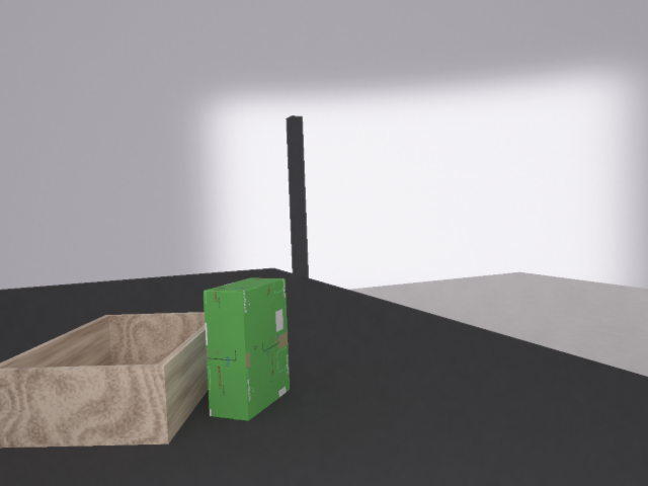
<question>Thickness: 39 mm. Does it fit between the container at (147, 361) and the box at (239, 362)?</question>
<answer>no</answer>
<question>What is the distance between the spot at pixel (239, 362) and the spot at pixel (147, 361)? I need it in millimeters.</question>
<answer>264</answer>
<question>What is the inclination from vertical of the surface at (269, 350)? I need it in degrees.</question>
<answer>0</answer>
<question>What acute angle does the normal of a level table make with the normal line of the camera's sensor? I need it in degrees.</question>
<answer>86</answer>
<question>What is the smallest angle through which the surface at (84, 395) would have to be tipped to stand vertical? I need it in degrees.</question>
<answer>0</answer>
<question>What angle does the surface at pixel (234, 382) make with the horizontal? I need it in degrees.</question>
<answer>90</answer>
